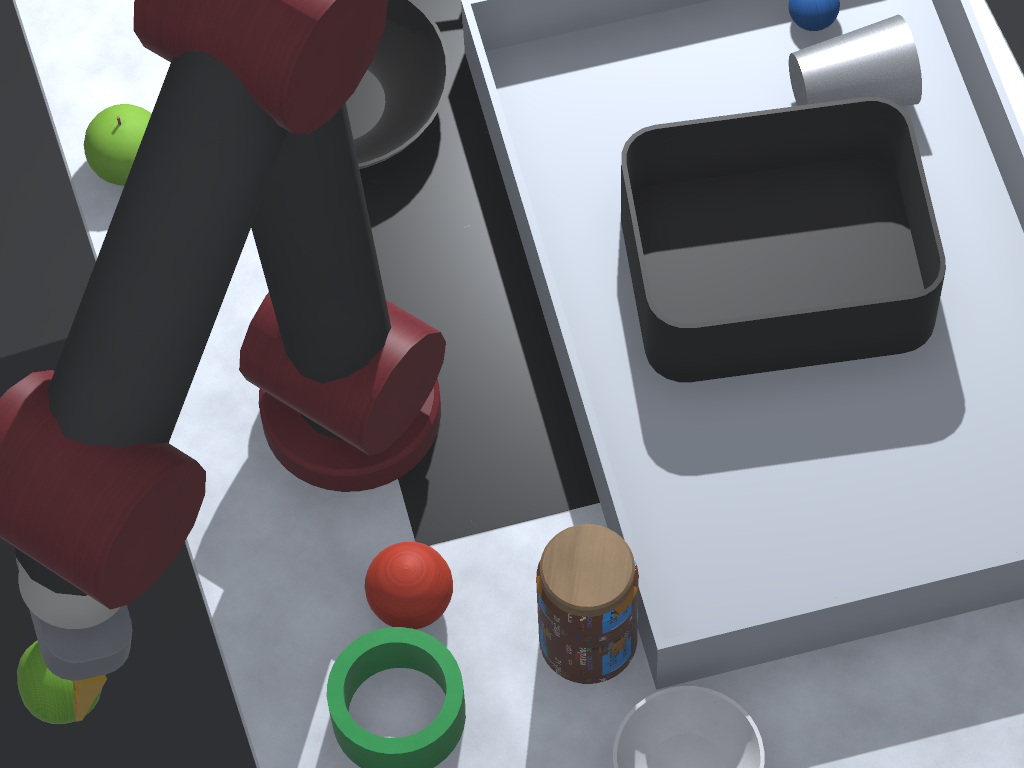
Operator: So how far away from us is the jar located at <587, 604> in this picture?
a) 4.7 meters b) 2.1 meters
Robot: b
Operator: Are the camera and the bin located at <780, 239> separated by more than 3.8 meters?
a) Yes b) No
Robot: b
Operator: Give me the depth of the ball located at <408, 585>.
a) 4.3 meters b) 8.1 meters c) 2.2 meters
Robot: c
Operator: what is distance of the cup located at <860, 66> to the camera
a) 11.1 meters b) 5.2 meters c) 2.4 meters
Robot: c
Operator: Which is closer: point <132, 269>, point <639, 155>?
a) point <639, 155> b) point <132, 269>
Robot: b
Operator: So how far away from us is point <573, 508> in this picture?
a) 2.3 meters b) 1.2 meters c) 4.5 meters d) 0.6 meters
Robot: a
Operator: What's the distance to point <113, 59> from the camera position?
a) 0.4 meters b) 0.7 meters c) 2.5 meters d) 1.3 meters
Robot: c
